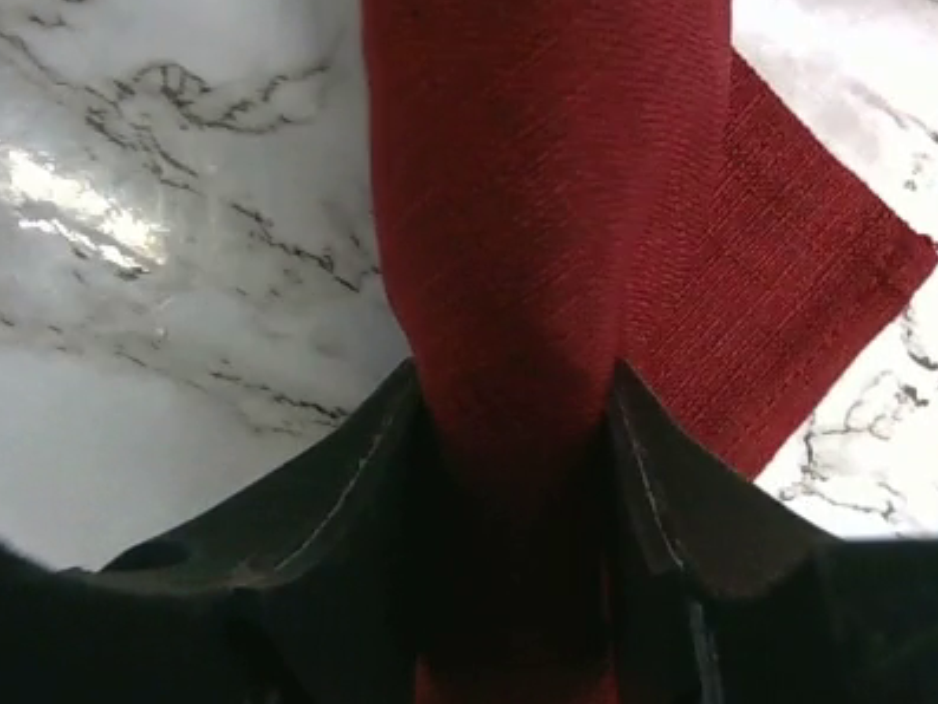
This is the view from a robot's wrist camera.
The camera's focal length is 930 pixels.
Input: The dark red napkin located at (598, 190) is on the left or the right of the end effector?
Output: Hmm, right.
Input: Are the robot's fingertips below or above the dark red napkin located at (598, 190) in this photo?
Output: In the photo, the robot's fingertips are below the dark red napkin located at (598, 190).
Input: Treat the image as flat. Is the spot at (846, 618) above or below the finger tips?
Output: In the image, the spot at (846, 618) is below the finger tips.
